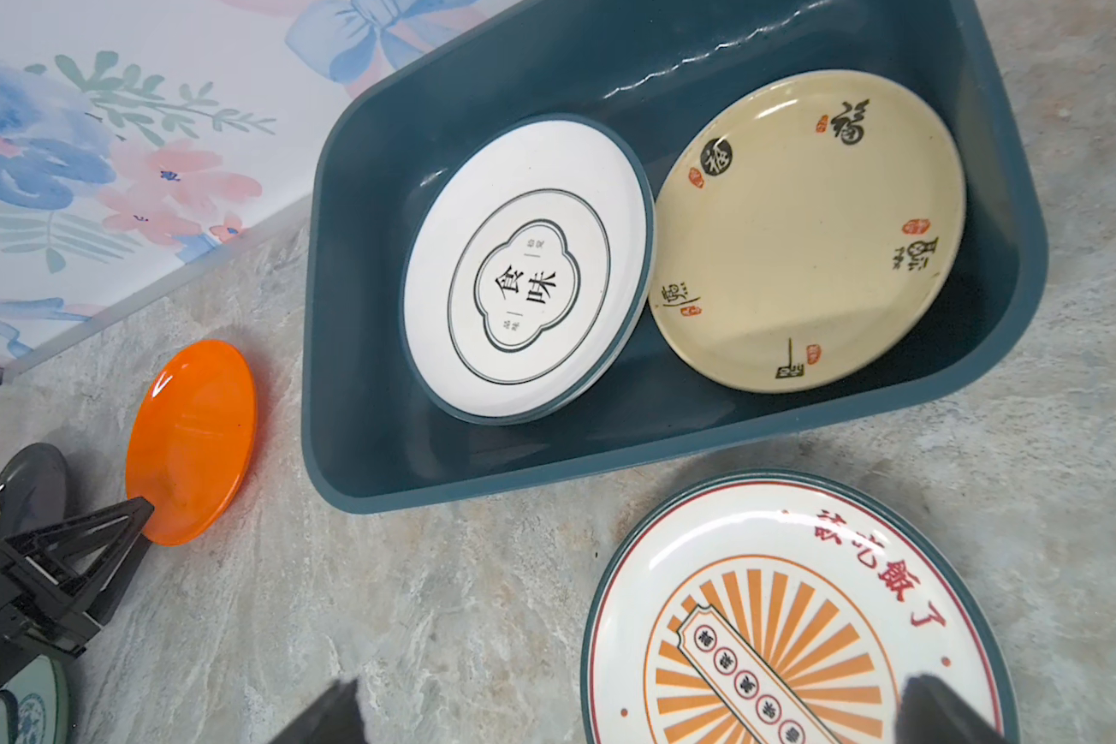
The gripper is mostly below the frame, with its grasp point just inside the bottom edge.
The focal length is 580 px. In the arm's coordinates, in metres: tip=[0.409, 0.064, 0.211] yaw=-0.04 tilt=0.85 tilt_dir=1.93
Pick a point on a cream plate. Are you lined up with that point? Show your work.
Cream plate: pixel (778, 601)
Spot straight below the gripper: (782, 626)
Offset right in the image: about -0.001 m
Offset up in the image: about 0.010 m
Image right, in the arm's axes = (cos(yaw), sin(yaw)) = (cos(-0.04), sin(-0.04)) = (0.999, -0.040)
Image up, in the arm's axes = (-sin(yaw), cos(yaw)) = (0.040, 0.999)
Move = offset right * image right + offset up * image up = -0.001 * (0.999, -0.040) + 0.010 * (0.040, 0.999) = (-0.001, 0.010) m
New position = tip + move = (0.409, 0.064) + (-0.001, 0.010) = (0.408, 0.074) m
Length of the move = sqrt((-0.001)^2 + 0.010^2) = 0.010 m
Lined up (within 0.02 m)? 0.010 < 0.02, so yes
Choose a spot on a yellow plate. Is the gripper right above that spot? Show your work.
Yellow plate: pixel (812, 194)
Spot straight below the gripper: (782, 626)
Offset right in the image: about 0.034 m
Offset up in the image: about 0.191 m
Image right, in the arm's axes = (cos(yaw), sin(yaw)) = (cos(-0.04), sin(-0.04)) = (0.999, -0.040)
Image up, in the arm's axes = (-sin(yaw), cos(yaw)) = (0.040, 0.999)
Move = offset right * image right + offset up * image up = 0.034 * (0.999, -0.040) + 0.191 * (0.040, 0.999) = (0.042, 0.189) m
New position = tip + move = (0.409, 0.064) + (0.042, 0.189) = (0.451, 0.253) m
Length of the move = sqrt(0.042^2 + 0.189^2) = 0.194 m
Lined up (within 0.02 m)? 0.194 >= 0.02, so no
